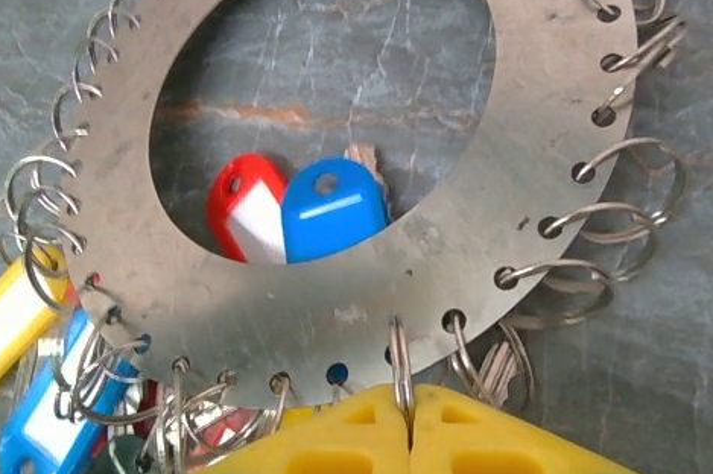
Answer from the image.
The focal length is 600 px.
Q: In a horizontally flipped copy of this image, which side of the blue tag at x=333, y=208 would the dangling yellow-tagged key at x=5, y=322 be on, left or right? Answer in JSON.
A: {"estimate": "right"}
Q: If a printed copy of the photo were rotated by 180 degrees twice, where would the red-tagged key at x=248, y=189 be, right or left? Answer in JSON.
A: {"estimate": "left"}
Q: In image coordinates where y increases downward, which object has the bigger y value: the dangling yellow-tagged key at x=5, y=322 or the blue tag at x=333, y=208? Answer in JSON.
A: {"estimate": "the dangling yellow-tagged key"}
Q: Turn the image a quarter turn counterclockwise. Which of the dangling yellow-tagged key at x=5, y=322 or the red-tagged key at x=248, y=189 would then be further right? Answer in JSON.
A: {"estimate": "the dangling yellow-tagged key"}
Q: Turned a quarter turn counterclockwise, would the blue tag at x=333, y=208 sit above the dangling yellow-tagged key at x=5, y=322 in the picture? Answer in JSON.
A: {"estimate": "yes"}
